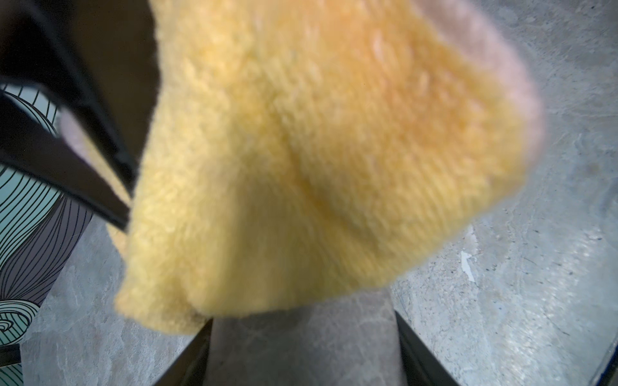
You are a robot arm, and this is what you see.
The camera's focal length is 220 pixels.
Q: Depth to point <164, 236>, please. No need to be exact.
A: I'd estimate 57 millimeters.
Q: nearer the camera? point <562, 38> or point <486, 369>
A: I'd say point <486, 369>.
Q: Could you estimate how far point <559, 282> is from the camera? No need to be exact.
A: It's roughly 152 millimeters from the lens.
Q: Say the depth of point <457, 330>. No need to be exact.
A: About 170 millimeters.
